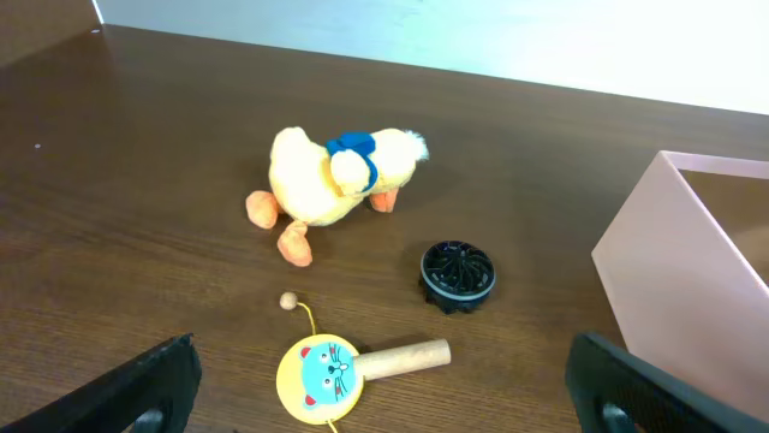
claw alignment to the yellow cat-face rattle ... Left 1.4 in / down 4.1 in.
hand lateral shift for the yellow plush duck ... Left 1.6 in.
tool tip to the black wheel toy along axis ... 6.0 in.
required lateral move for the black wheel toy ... Right.
